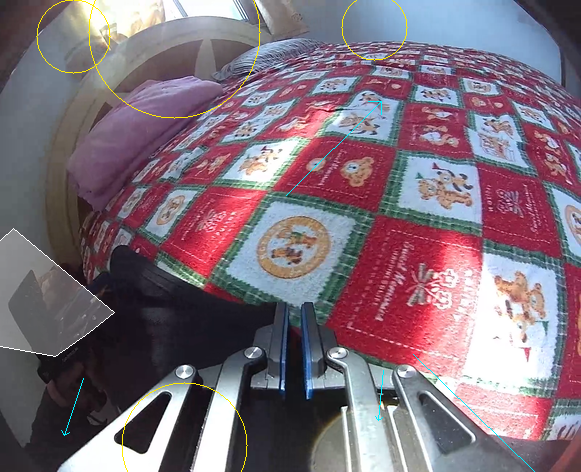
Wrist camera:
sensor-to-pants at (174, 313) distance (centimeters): 15
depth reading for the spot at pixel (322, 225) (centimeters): 17
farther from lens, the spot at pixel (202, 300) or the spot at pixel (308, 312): spot at pixel (202, 300)
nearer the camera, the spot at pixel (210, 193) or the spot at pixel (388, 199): spot at pixel (388, 199)
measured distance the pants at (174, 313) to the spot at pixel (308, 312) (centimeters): 11
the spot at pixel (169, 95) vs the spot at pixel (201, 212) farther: spot at pixel (169, 95)
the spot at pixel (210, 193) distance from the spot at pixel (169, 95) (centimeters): 53
